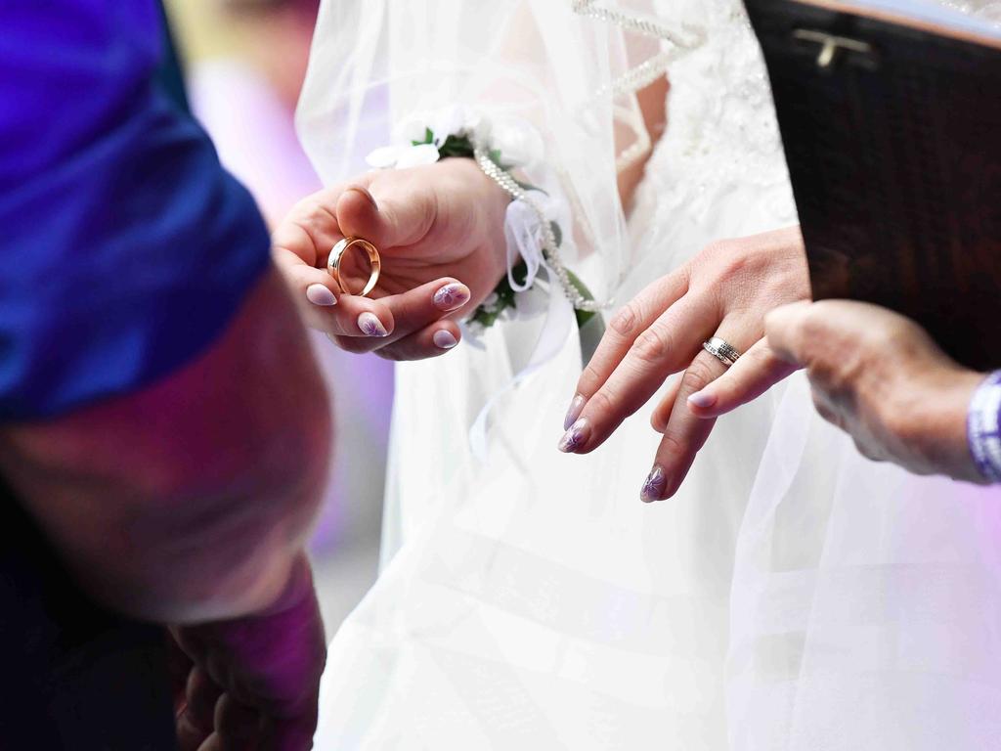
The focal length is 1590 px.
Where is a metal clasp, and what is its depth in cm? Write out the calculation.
Position in the image: (831, 45)
Endpoints: (793, 38), (871, 52)
Apparent size = sqrt((871 - 793)^2 + (52 - 38)^2) = 79 px
Real size ≈ 4.3 cm
Distance from the camera = focal length * real size / apparent size = 1590 * 4.3 / 79 = 86.5 cm
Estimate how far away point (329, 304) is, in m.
1.179
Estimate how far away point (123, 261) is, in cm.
77.1
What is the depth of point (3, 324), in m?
0.761
